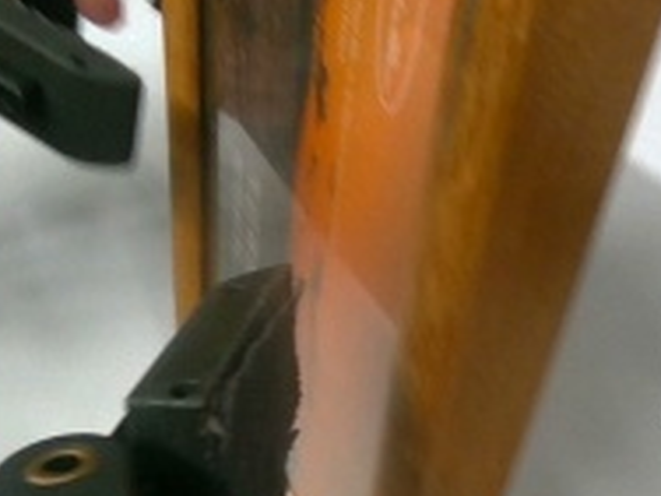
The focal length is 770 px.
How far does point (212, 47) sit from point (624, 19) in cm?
10.5

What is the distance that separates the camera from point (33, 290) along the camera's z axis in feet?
0.997

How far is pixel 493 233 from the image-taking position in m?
0.091

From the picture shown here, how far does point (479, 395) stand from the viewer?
10.7cm

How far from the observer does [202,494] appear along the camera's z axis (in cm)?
6.9

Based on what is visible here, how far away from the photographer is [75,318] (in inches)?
11.17

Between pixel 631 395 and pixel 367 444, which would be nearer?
pixel 367 444

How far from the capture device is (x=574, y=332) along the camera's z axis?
0.681ft

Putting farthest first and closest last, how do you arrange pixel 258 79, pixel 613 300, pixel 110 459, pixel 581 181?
1. pixel 613 300
2. pixel 258 79
3. pixel 581 181
4. pixel 110 459

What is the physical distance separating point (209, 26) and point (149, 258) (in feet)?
0.463

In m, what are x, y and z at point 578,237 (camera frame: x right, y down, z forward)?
(0.032, -0.001, 0.096)

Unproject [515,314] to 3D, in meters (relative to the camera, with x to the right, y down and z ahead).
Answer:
(0.025, 0.009, 0.100)

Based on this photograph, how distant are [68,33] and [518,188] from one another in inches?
4.43

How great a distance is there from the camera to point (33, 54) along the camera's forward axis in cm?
15.8

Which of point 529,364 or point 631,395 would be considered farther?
point 631,395

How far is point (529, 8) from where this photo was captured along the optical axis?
0.255 ft

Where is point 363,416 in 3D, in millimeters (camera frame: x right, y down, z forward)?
(6, 29, 128)

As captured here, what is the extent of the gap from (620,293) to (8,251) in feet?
0.794

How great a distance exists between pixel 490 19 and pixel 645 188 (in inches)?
6.82

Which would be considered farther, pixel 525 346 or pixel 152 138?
pixel 152 138

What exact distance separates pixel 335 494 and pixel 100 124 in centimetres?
8.7

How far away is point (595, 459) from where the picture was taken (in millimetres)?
181

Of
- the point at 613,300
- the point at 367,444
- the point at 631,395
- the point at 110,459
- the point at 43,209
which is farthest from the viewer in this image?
the point at 43,209
